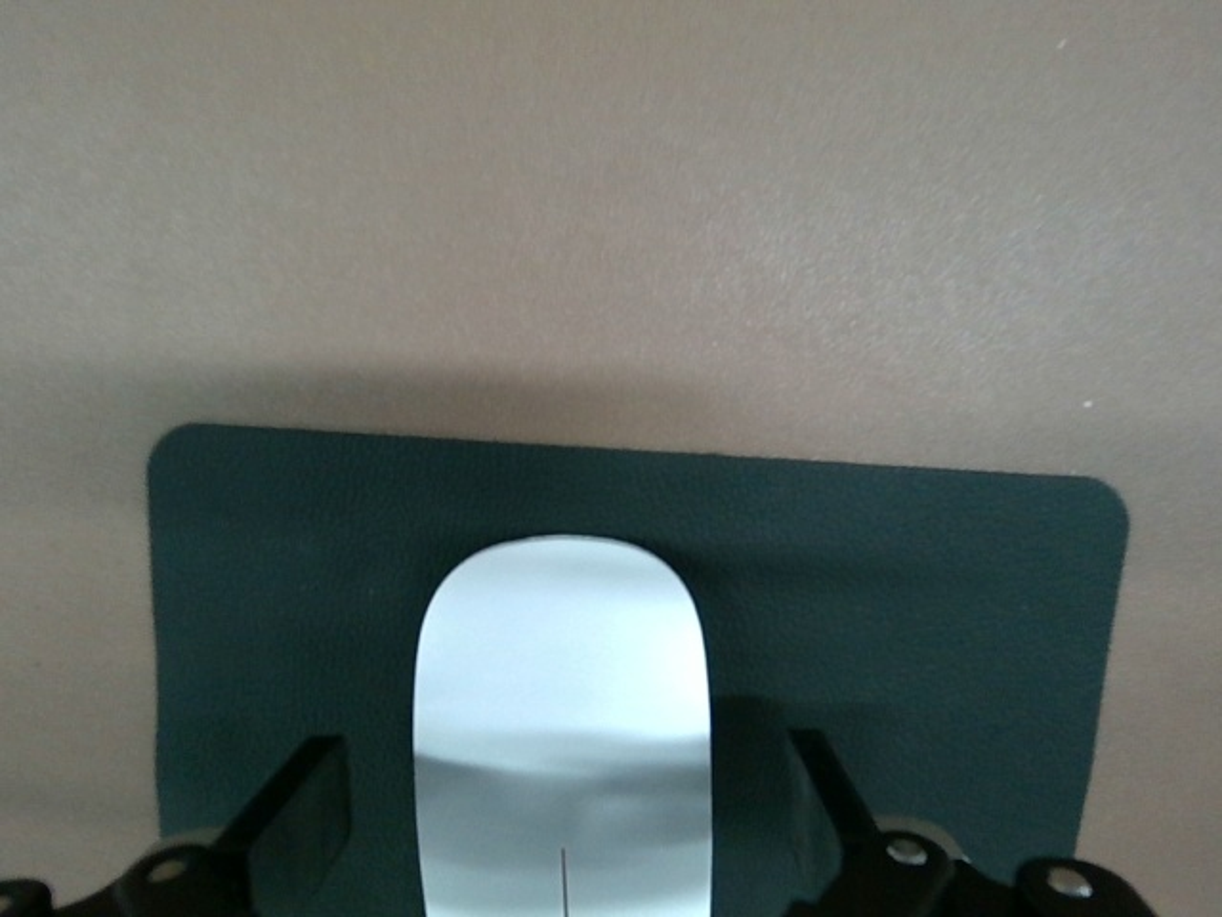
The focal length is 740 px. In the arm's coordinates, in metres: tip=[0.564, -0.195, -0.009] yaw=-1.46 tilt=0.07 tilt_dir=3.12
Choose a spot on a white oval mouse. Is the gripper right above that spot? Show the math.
White oval mouse: pixel (562, 705)
Where the gripper would land: (570, 746)
Error right in the image ≈ 0.000 m
Error up in the image ≈ 0.017 m
Image right, in the arm's axes = (cos(yaw), sin(yaw)) = (cos(-1.46), sin(-1.46)) = (0.111, -0.994)
Image up, in the arm's axes = (-sin(yaw), cos(yaw)) = (0.994, 0.111)
Move = error right × image right + error up × image up = 0.000 × (0.111, -0.994) + 0.017 × (0.994, 0.111) = (0.017, 0.002) m
Goal = tip + move = (0.564, -0.195) + (0.017, 0.002) = (0.581, -0.193) m
Length of the move = √(0.017² + 0.002²) = 0.017 m
Lined up (within 0.02 m)? 0.017 < 0.02, so yes
